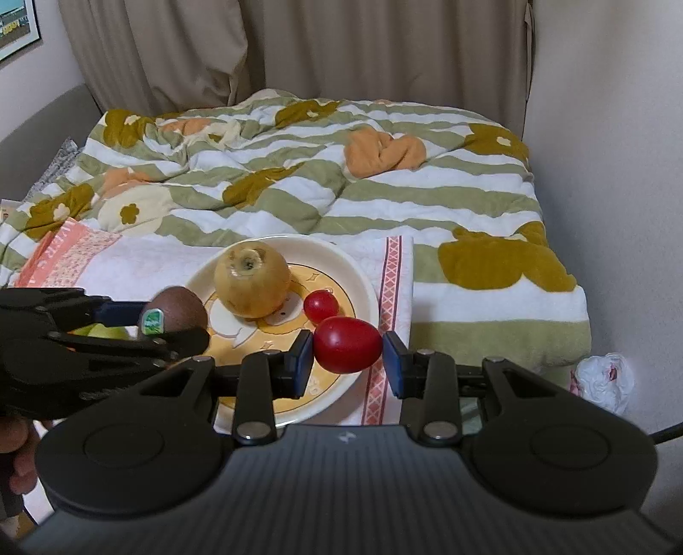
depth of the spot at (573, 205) approx. 27.7 inches
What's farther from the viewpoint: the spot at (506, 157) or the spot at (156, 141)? the spot at (156, 141)
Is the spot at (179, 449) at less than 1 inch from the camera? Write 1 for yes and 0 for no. 0
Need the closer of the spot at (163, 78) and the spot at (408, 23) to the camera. the spot at (408, 23)
